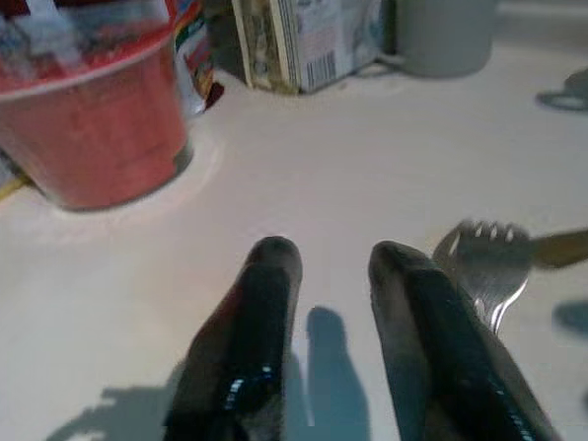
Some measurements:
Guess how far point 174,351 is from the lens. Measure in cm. ~16.7 centimetres
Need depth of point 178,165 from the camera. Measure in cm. ~27.2 centimetres
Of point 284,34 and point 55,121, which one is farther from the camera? point 284,34
